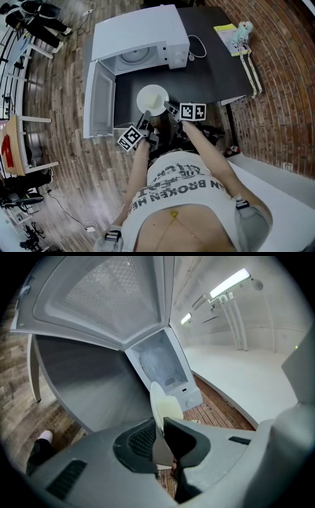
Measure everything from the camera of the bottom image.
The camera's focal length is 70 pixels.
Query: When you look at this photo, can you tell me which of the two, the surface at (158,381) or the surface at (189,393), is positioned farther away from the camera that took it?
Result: surface at (158,381)
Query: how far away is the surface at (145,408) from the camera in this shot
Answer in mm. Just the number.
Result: 310
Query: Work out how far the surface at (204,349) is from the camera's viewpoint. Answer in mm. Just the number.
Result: 2480
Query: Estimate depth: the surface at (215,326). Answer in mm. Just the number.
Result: 1886
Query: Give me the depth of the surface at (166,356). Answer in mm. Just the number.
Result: 578
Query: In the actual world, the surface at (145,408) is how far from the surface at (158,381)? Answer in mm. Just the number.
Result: 308
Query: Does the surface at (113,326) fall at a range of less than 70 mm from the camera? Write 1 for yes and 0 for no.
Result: 0
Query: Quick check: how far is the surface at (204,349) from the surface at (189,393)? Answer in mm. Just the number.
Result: 2954
